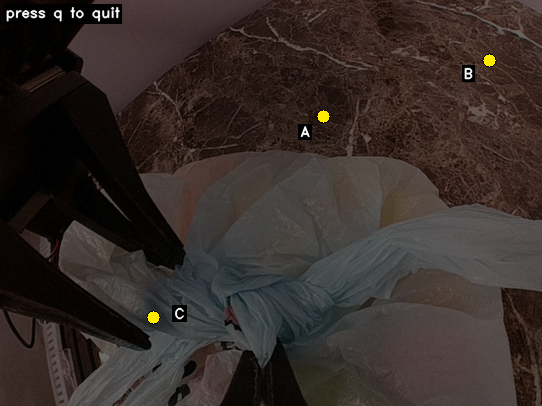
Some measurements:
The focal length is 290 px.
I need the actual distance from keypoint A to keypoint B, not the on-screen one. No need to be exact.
Looks like 198 millimetres.

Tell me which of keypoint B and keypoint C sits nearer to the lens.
Pretty sure it's keypoint C.

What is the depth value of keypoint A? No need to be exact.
I'd say 268 millimetres.

